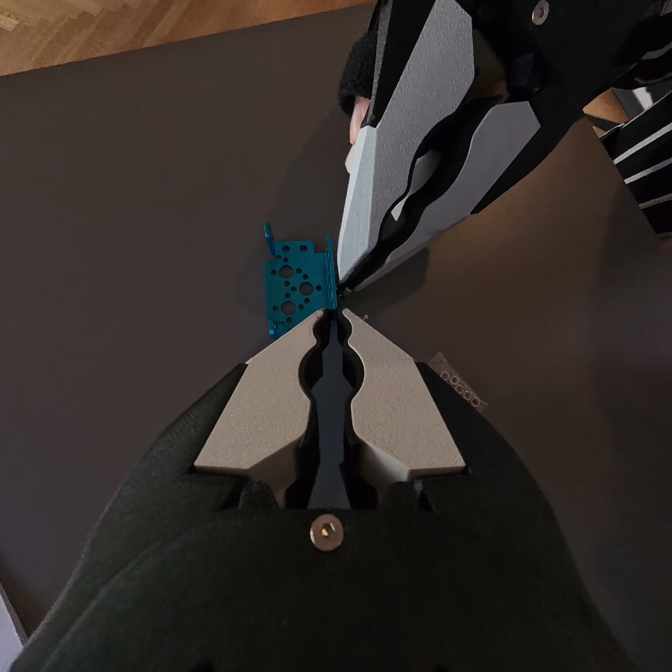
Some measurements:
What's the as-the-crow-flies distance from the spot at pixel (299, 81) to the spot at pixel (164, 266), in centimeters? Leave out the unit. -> 15.1
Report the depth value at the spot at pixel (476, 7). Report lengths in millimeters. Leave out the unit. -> 94
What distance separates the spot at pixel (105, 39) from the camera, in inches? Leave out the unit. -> 54.2
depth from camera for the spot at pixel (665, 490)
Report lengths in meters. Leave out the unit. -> 0.160
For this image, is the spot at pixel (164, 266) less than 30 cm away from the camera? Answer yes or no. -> Yes
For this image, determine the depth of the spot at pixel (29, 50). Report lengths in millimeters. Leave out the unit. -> 1329
